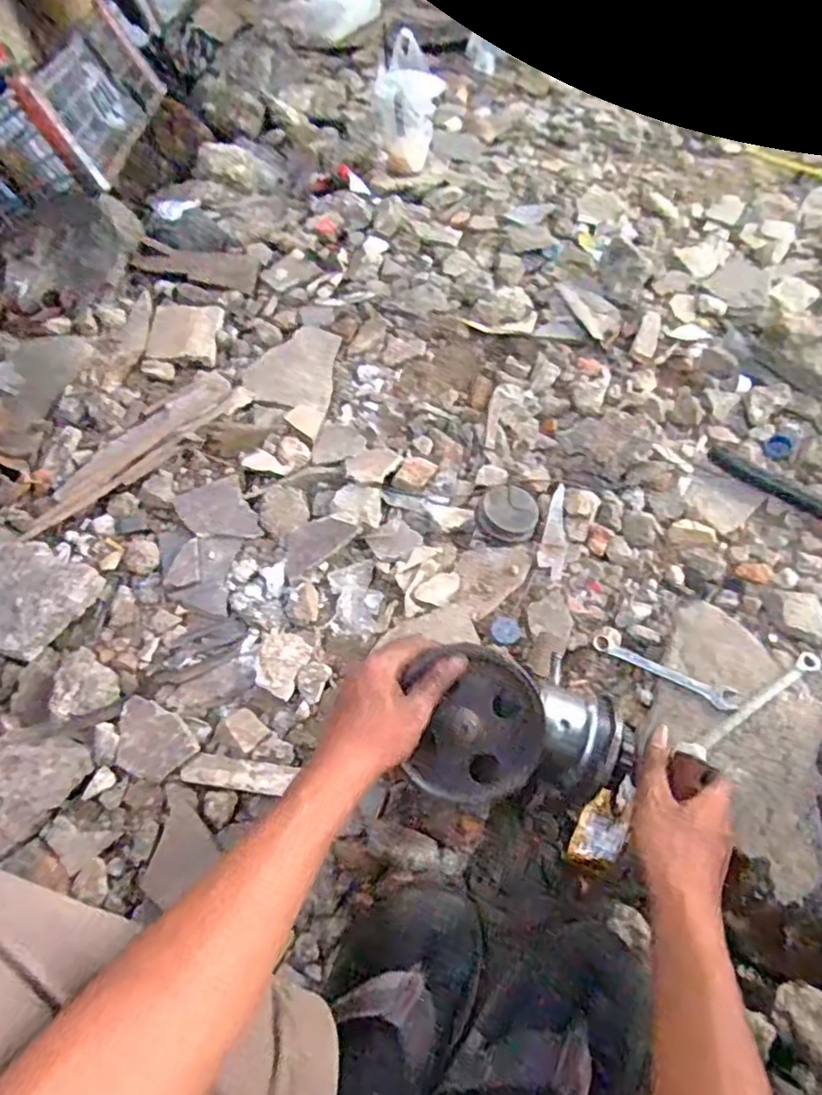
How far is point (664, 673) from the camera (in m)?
0.659
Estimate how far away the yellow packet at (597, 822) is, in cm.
58.9
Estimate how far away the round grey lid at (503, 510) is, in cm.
76.8
